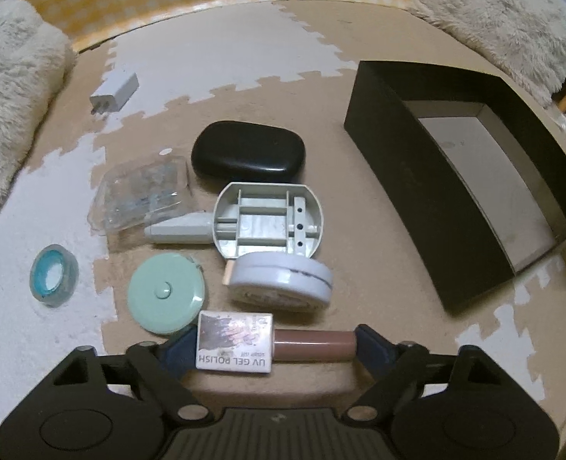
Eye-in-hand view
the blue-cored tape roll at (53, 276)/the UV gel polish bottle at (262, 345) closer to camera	UV gel polish bottle
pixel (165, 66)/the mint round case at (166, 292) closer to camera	mint round case at (166, 292)
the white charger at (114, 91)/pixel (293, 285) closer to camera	pixel (293, 285)
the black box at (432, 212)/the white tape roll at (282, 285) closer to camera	white tape roll
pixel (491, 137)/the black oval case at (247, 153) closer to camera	black oval case at (247, 153)
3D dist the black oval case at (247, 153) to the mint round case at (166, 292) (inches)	4.0
